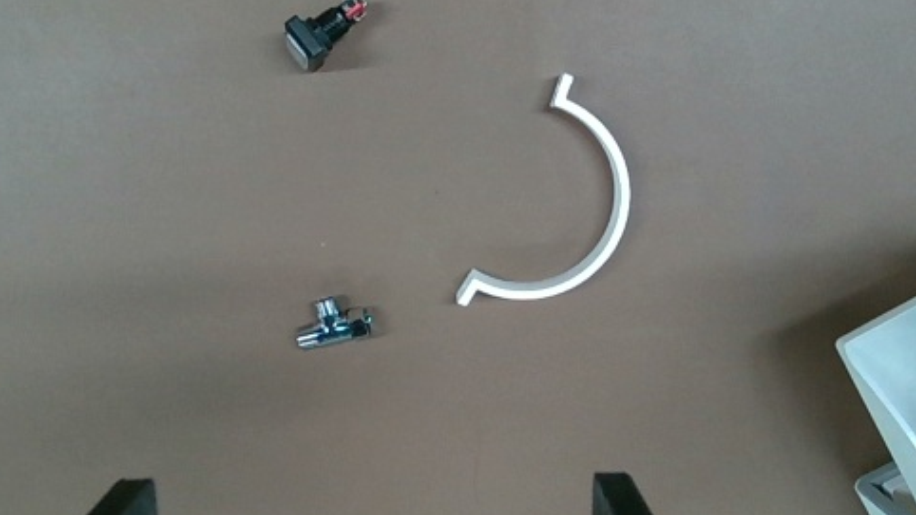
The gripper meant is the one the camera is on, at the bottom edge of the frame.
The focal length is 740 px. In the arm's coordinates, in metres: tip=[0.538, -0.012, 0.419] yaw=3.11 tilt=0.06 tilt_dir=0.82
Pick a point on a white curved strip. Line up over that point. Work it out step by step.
White curved strip: pixel (477, 282)
Spot straight below the gripper: (434, 220)
Gap right in the picture ~ 0.033 m
Gap up in the picture ~ -0.046 m
Picture right, in the arm's axes = (cos(yaw), sin(yaw)) = (cos(3.11), sin(3.11)) = (-1.000, 0.032)
Picture up, in the arm's axes = (-sin(yaw), cos(yaw)) = (-0.032, -1.000)
Move = gap right * picture right + gap up * picture up = 0.033 * (-1.000, 0.032) + (-0.046) * (-0.032, -1.000) = (-0.032, 0.047) m
Target = tip + move = (0.538, -0.012) + (-0.032, 0.047) = (0.506, 0.035) m
Length of the move = sqrt((-0.032)**2 + 0.047**2) = 0.057 m
Lined up already (within 0.02 m)? 0.057 >= 0.02, so no
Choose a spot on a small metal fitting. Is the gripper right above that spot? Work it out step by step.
Small metal fitting: pixel (337, 324)
Spot straight below the gripper: (434, 220)
Gap right in the picture ~ -0.077 m
Gap up in the picture ~ -0.078 m
Picture right, in the arm's axes = (cos(yaw), sin(yaw)) = (cos(3.11), sin(3.11)) = (-1.000, 0.032)
Picture up, in the arm's axes = (-sin(yaw), cos(yaw)) = (-0.032, -1.000)
Move = gap right * picture right + gap up * picture up = -0.077 * (-1.000, 0.032) + (-0.078) * (-0.032, -1.000) = (0.079, 0.076) m
Target = tip + move = (0.538, -0.012) + (0.079, 0.076) = (0.617, 0.064) m
Length of the move = sqrt(0.079**2 + 0.076**2) = 0.110 m
Lined up (within 0.02 m)? 0.110 >= 0.02, so no
